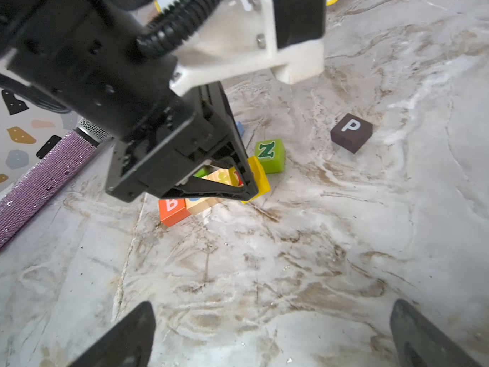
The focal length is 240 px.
Direction to move the gripper sideways, away from the block at <353, 130>: left.
For the block at <353, 130> versus the cube at <172, 206> in the camera frame, the vertical direction is up.
To avoid the cube at <172, 206>, the gripper should sidestep right.
